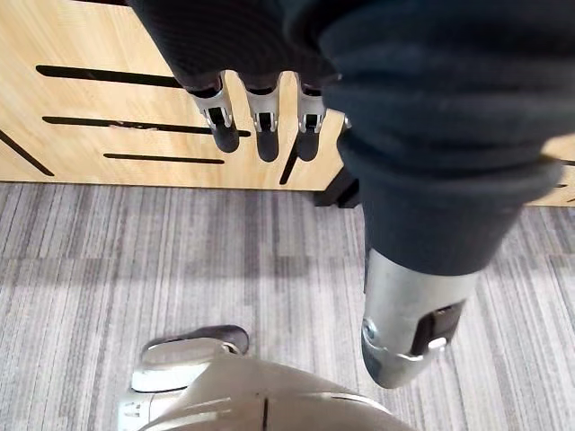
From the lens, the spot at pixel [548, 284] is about 75.5 centimetres away.
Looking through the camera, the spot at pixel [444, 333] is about 9.3 centimetres away.
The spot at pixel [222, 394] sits 15.4 centimetres from the camera.
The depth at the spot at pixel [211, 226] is 63.6 centimetres.
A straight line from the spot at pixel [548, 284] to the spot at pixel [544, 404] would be 31.0 centimetres long.
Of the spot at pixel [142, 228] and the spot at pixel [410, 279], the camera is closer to the spot at pixel [410, 279].
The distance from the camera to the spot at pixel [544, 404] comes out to 63.2 centimetres.
